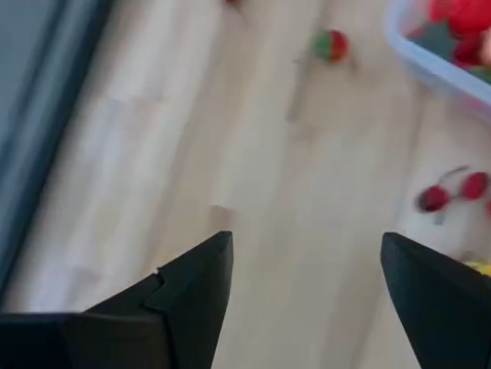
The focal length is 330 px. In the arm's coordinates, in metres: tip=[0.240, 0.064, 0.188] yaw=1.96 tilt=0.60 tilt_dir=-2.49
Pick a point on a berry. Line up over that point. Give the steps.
Berry: pixel (476, 183)
Where the gripper would land: (328, 258)
Gap right in the image ≈ 0.121 m
Gap up in the image ≈ 0.057 m
Image right, in the arm's axes = (cos(yaw), sin(yaw)) = (cos(1.96), sin(1.96)) = (-0.379, 0.925)
Image up, in the arm's axes = (-sin(yaw), cos(yaw)) = (-0.925, -0.379)
Move = gap right * image right + gap up * image up = 0.121 * (-0.379, 0.925) + 0.057 * (-0.925, -0.379) = (-0.099, 0.090) m
Target = tip + move = (0.240, 0.064) + (-0.099, 0.090) = (0.141, 0.154) m
Length of the move = sqrt((-0.099)^2 + 0.090^2) = 0.134 m
Lined up before moving (within 0.02 m)? 0.134 >= 0.02, so no
